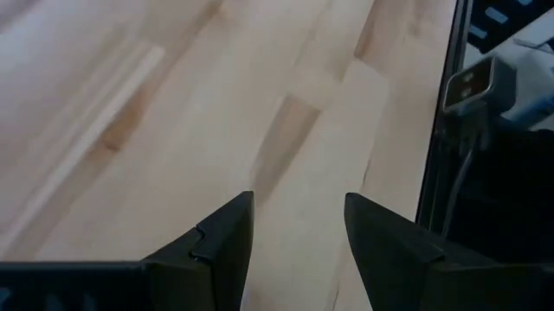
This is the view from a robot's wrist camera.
How far back from the lens is point <153, 250>?
164 mm
How far back from the lens is point <125, 197>?
169 mm
How far back from the lens is point <385, 294>?
78 mm
How far back from the lens is point <367, 70>?
260 mm
How far back from the lens is point <182, 168>?
184 mm
How far back from the lens is point <16, 168>?
157 mm
Can you estimate how far point <367, 70> is from point <320, 87>?
57 mm
